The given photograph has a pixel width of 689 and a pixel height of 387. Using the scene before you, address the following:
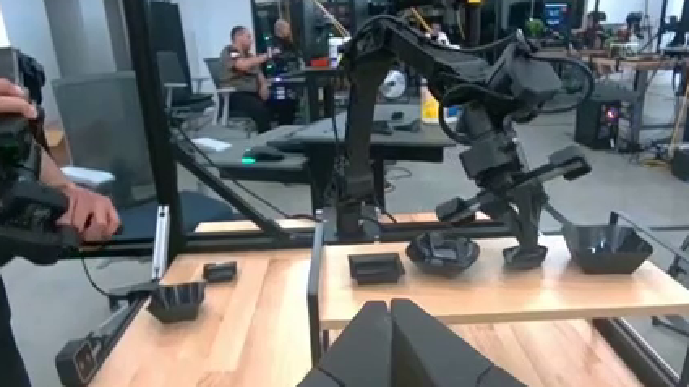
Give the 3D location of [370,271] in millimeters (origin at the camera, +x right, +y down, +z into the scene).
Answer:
(30, 89, 596)

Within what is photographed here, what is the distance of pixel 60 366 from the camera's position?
25.88 inches

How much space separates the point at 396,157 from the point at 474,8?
0.597 meters

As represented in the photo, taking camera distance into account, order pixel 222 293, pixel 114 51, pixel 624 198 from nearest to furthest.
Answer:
pixel 222 293
pixel 624 198
pixel 114 51

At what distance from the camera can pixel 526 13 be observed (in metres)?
5.399

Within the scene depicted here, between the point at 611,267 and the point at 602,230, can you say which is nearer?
the point at 611,267

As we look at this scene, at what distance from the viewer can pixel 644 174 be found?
13.473 ft

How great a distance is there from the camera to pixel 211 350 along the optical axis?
73.4 cm

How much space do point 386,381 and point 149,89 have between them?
39.17 inches

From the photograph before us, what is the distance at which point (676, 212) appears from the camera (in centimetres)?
330.2

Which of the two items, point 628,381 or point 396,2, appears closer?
point 628,381

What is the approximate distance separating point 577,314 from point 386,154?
88.5 centimetres

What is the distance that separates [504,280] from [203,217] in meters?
0.806

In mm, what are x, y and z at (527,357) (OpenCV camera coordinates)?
(244, 219, 687)

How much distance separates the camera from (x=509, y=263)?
24.07 inches

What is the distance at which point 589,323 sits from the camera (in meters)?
0.761

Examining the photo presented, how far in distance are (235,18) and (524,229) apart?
17.093 ft

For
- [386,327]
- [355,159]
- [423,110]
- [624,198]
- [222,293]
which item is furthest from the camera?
[624,198]

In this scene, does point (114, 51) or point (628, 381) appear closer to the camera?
point (628, 381)

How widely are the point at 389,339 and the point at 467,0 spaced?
1696 mm

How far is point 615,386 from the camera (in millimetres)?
622

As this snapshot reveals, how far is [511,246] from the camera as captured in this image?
2.187ft

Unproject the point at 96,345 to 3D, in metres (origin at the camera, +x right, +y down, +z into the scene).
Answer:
(-0.354, 0.218, 0.731)
